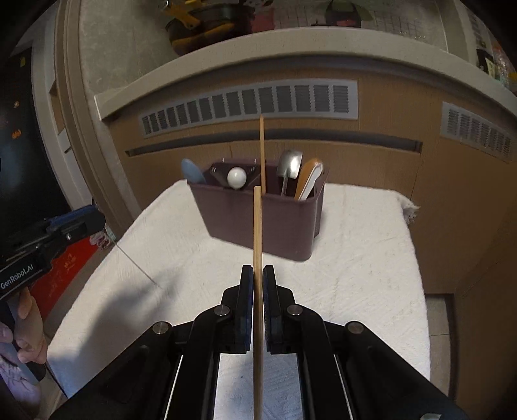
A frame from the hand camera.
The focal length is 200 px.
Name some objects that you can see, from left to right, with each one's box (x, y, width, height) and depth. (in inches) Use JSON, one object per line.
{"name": "white tablecloth", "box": [48, 181, 382, 239], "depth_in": 9.5}
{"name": "blue spoon", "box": [181, 158, 25, 26], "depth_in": 10.0}
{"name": "white ball-shaped utensil", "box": [227, 167, 20, 23], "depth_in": 8.6}
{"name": "metal spatula", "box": [277, 150, 25, 45], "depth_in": 10.5}
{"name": "wooden handled utensil", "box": [294, 158, 29, 43], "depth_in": 9.5}

